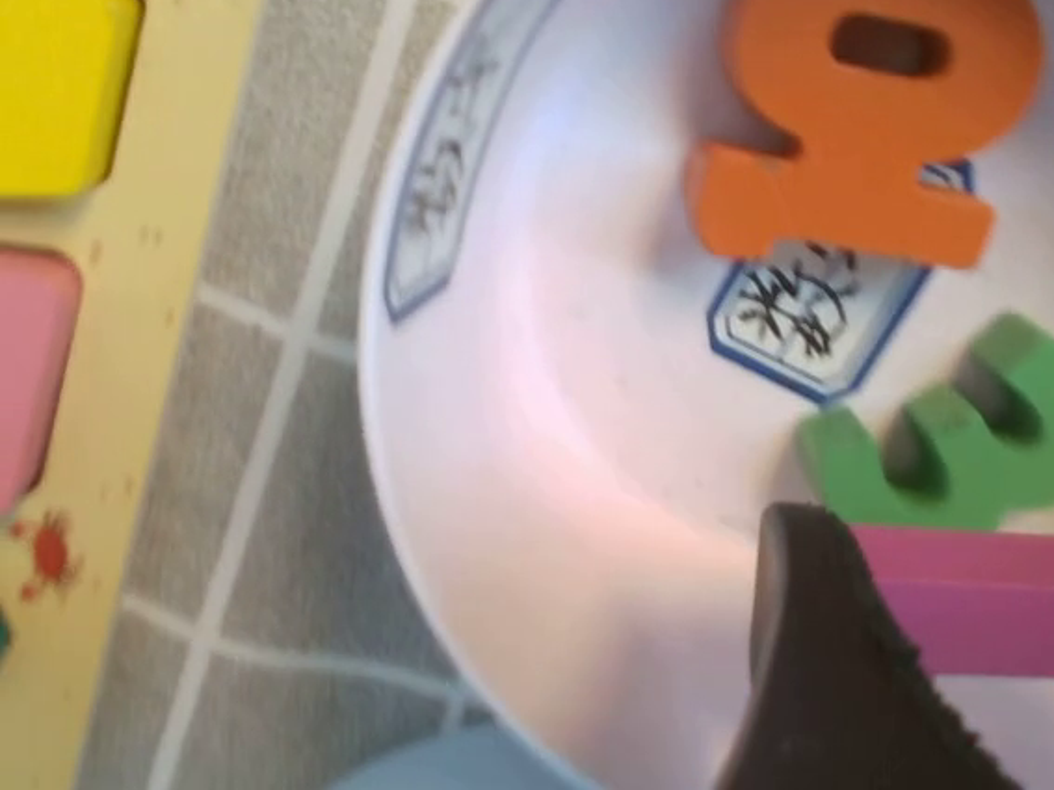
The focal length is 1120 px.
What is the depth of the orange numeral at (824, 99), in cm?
13.0
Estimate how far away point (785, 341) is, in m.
0.148
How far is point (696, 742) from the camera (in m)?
0.135
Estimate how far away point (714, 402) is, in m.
0.151
